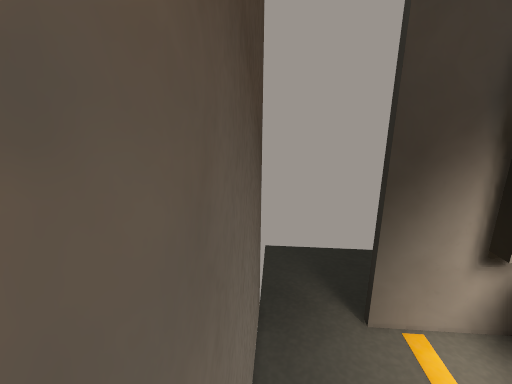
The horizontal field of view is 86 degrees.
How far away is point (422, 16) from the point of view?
168.0cm

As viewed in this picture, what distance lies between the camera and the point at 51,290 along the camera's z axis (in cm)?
13.8

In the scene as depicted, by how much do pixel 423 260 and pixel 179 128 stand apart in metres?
2.300

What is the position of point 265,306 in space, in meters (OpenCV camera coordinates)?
(0.086, 1.041, 2.496)

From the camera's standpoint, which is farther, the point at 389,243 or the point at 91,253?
the point at 389,243

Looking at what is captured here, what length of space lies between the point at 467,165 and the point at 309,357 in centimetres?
173.3

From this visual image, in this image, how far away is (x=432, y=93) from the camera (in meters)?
1.784

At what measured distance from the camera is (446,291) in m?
2.126

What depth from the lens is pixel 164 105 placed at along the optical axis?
26.9 cm

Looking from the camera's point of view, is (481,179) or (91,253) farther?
(481,179)

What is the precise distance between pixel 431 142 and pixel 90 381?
2174 mm

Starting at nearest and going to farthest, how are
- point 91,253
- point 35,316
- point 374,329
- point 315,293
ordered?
point 35,316
point 91,253
point 374,329
point 315,293

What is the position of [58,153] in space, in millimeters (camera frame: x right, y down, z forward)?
(-100, -20, 140)

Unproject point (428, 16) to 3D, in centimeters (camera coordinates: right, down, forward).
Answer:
(105.4, -107.2, 167.8)

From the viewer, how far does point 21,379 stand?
0.123 m

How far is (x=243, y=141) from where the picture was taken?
92.2 cm

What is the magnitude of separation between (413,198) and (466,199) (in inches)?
14.18

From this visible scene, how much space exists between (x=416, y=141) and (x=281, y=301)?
175.7 cm

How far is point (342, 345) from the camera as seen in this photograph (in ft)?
6.797

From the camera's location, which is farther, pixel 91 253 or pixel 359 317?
pixel 359 317

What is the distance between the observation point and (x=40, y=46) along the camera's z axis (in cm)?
12.7

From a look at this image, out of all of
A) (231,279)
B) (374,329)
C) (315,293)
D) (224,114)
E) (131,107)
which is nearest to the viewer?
(131,107)

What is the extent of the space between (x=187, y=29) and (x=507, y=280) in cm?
276.8
